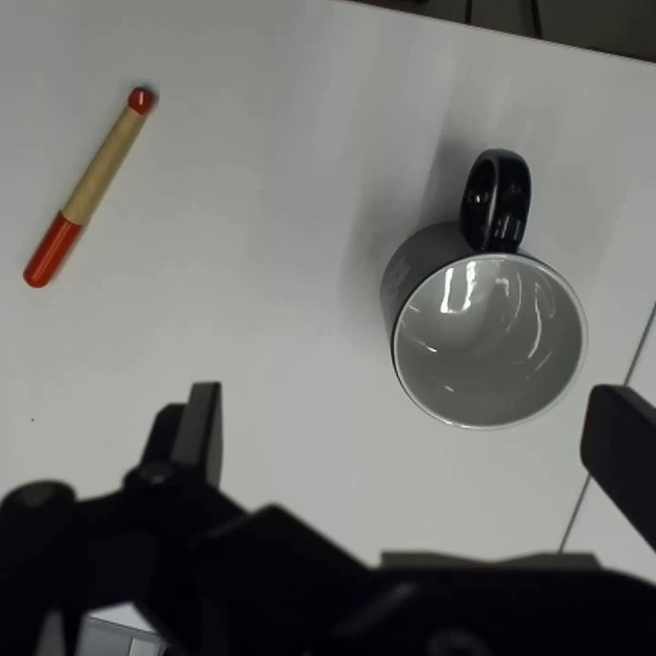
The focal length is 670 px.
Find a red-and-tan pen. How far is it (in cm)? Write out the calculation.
Position in the image: (90, 189)
Edges: (32, 286), (151, 88)
Size in pixels = sqrt((151 - 32)^2 + (286 - 88)^2) = 231 px
Physical size: about 13.6 cm
Depth = focal length * physical size / size in pixels = 670 * 13.6 / 231 = 39.4 cm
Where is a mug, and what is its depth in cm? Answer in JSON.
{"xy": [486, 354], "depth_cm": 37.2}
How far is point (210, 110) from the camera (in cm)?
37.6
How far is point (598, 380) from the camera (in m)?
0.40
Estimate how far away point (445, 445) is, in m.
0.42
